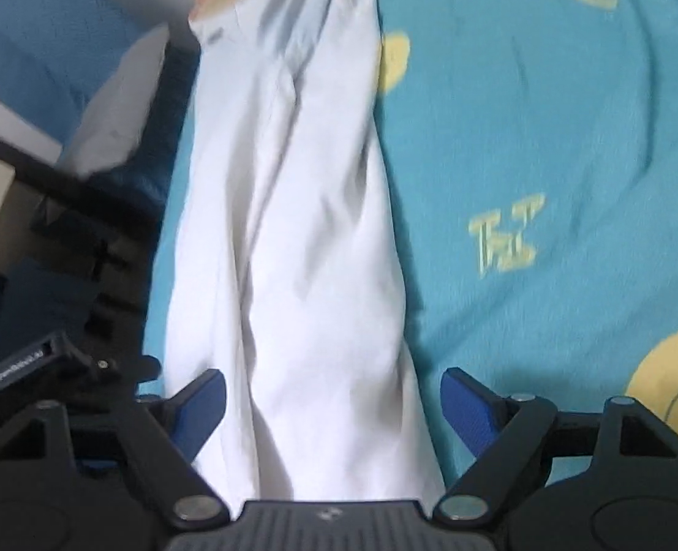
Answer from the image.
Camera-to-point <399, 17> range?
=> Point <399, 17> sits about 0.330 meters away.
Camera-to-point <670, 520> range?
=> Point <670, 520> sits about 0.045 meters away.
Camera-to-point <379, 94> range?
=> Point <379, 94> sits about 0.306 meters away.
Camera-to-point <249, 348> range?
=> Point <249, 348> sits about 0.246 meters away.
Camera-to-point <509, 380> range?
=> Point <509, 380> sits about 0.178 meters away.
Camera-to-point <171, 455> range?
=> Point <171, 455> sits about 0.070 meters away.
